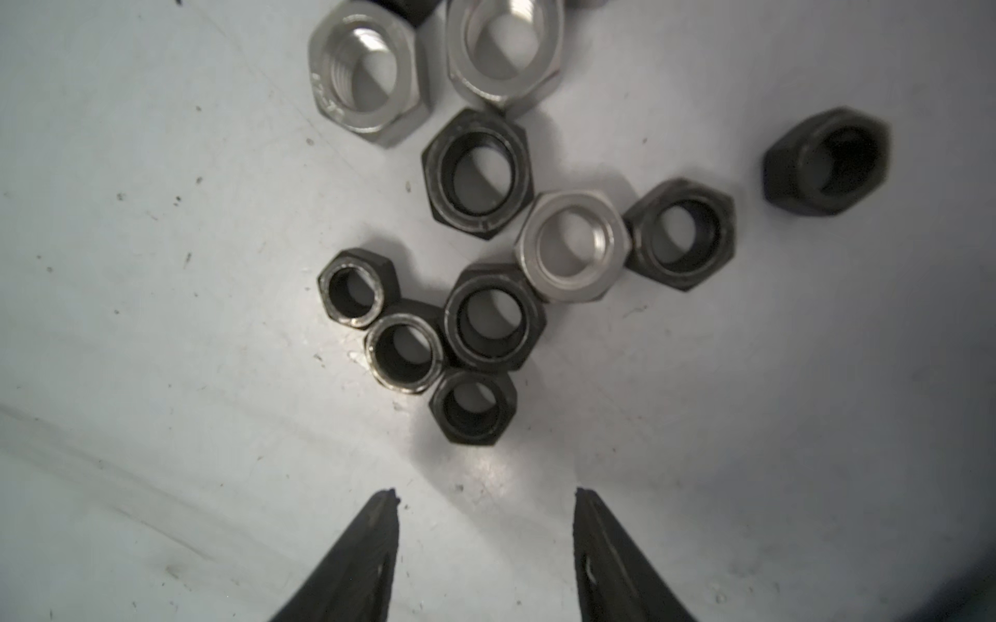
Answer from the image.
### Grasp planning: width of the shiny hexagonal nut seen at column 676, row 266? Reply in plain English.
About 24 millimetres across.

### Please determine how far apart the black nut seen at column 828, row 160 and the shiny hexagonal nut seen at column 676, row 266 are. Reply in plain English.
approx 39 millimetres

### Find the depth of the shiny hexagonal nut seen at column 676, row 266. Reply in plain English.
Roughly 80 millimetres.

